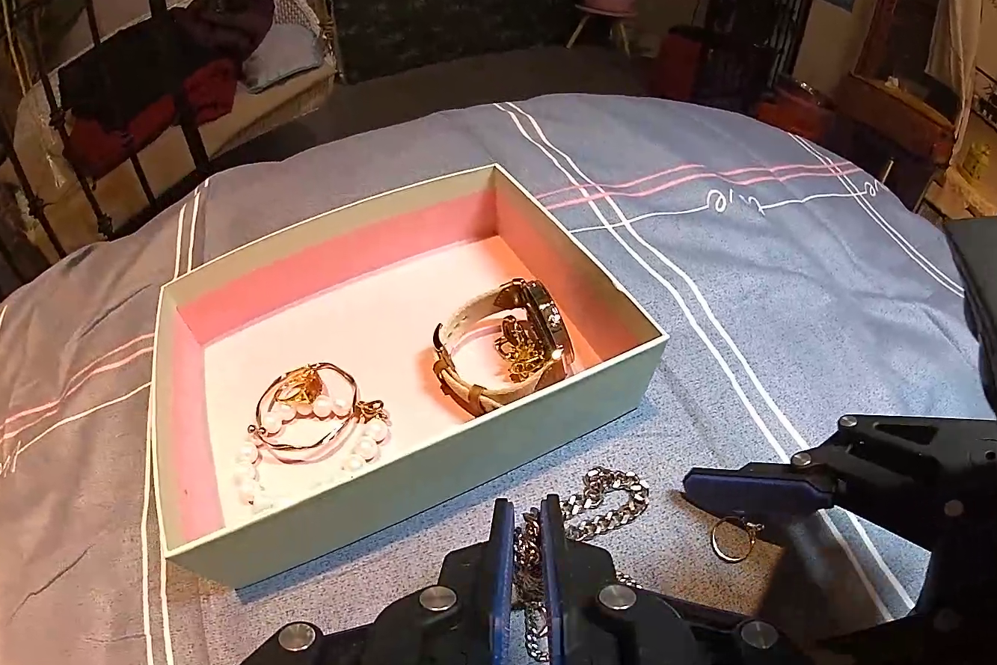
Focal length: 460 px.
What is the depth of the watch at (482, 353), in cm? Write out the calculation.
Actual size ~ 6.0 cm
Edges: (436, 374), (562, 319)
Apparent size = sqrt((562 - 436)**2 + (374 - 319)**2) = 137 px
Distance from the camera = focal length * actual size / apparent size = 460 * 6.0 / 137 = 20.1 cm
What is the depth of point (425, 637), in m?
0.071
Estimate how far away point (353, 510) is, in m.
0.146
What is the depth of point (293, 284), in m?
0.227
